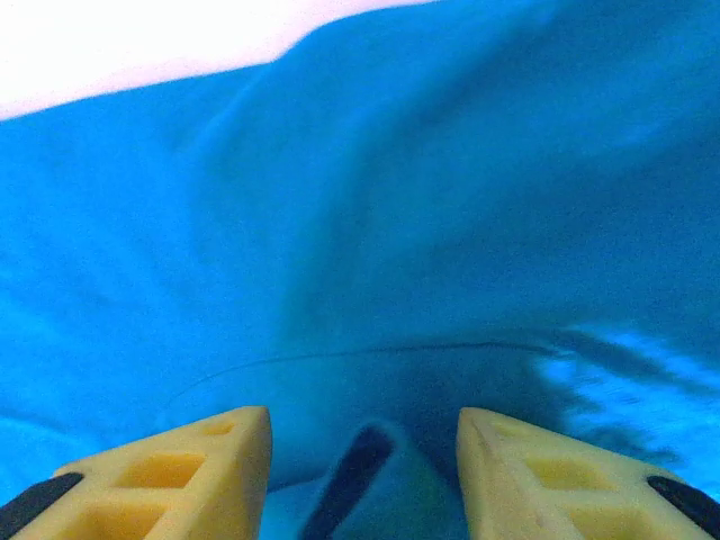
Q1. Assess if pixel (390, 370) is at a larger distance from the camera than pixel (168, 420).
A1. No.

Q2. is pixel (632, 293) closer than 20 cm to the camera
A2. Yes.

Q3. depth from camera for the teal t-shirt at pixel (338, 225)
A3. 10.5 cm.

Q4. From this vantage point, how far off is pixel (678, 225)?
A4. 7.8 cm.

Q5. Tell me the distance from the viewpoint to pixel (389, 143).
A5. 9.4 cm.

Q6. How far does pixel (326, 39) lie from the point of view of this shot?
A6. 9.4 cm.

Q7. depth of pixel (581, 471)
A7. 7.0 cm.

